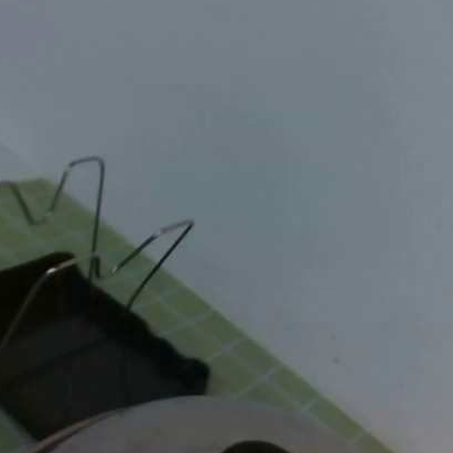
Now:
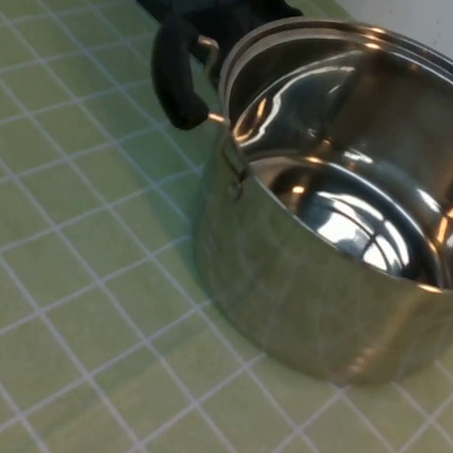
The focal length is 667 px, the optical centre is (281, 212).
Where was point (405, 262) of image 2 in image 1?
out of view
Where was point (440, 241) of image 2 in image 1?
out of view
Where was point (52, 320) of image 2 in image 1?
out of view
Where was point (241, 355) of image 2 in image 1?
out of view
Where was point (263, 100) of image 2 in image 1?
out of view
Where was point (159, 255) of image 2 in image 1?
out of view
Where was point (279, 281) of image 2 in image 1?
out of view
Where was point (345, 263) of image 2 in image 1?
out of view
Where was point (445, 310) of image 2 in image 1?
out of view
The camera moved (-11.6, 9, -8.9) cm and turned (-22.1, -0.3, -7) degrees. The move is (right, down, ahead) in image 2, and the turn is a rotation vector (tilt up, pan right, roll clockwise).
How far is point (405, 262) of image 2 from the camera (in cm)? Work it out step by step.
Match in image 1: out of view, so can't triangulate
Depth ≈ 52.2 cm
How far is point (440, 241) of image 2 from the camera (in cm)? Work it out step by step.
Match in image 1: out of view, so can't triangulate
Depth ≈ 52.6 cm
